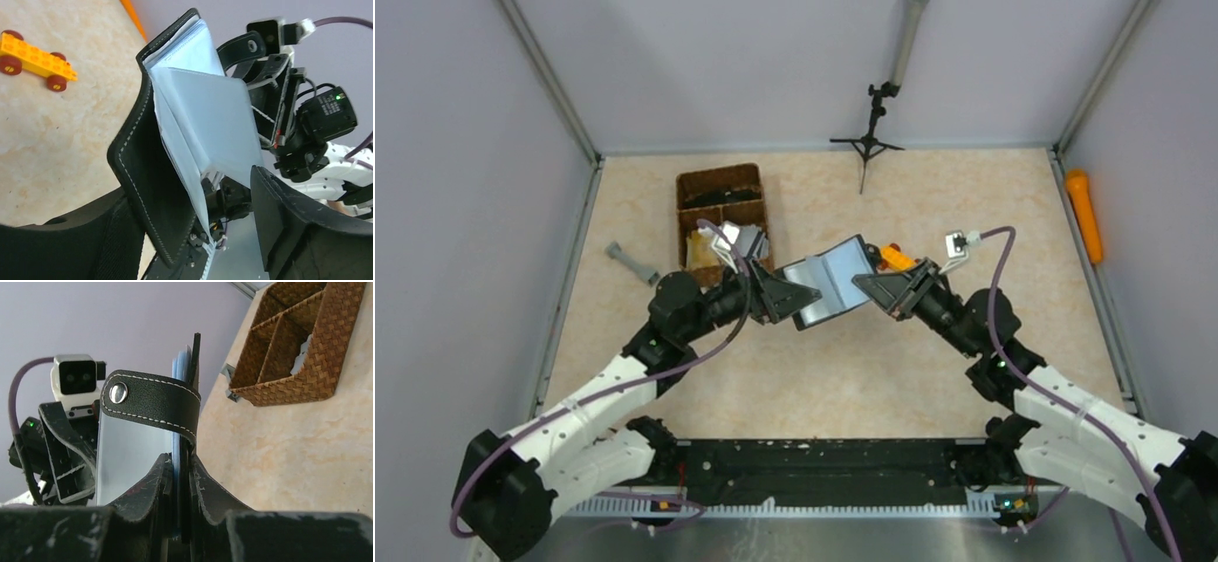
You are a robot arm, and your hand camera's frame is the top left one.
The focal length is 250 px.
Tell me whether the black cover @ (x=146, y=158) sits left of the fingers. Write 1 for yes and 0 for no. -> 1
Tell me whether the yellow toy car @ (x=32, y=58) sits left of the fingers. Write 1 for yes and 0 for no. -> 1
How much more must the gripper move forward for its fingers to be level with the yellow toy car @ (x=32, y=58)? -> 0.239 meters
